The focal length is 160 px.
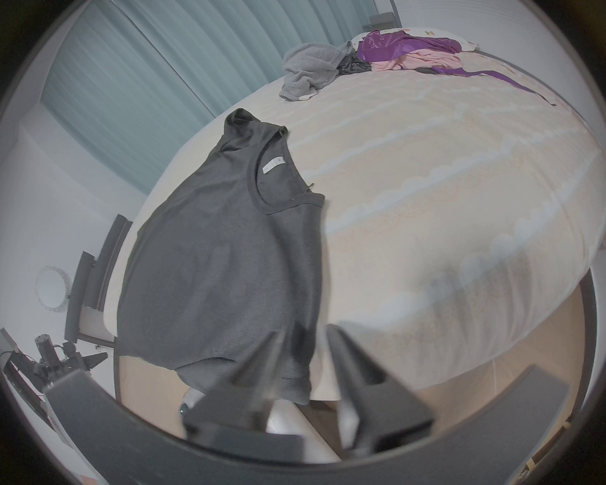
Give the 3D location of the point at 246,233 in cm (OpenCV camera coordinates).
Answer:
(-6.0, -1.0, 16.8)

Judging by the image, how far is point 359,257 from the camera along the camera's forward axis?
0.111 m

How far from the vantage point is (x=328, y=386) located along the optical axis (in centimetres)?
8.7

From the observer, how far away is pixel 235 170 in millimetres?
248

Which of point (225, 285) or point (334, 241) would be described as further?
point (225, 285)

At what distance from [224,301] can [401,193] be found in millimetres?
181

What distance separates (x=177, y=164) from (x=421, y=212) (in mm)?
976

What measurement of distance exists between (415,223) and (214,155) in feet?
1.392

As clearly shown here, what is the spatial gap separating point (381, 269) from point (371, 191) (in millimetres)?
67

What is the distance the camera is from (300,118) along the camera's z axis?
255 millimetres

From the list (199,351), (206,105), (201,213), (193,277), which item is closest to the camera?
(199,351)

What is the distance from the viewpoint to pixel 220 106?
112.1 cm

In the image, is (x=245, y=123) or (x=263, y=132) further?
(x=245, y=123)

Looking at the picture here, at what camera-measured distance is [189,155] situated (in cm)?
58.7

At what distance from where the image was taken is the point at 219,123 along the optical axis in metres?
0.662

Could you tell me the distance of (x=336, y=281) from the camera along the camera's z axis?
0.110 meters

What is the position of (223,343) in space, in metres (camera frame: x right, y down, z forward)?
(-0.069, 0.087, 0.120)

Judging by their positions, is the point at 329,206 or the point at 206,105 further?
the point at 206,105

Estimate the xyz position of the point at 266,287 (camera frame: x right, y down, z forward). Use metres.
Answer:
(-0.029, 0.036, 0.128)

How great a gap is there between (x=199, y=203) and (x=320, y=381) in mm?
306

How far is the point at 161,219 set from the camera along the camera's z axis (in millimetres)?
336

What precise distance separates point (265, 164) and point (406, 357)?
0.837 feet

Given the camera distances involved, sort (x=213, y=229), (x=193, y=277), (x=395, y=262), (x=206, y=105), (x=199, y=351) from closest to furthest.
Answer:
(x=395, y=262), (x=199, y=351), (x=193, y=277), (x=213, y=229), (x=206, y=105)
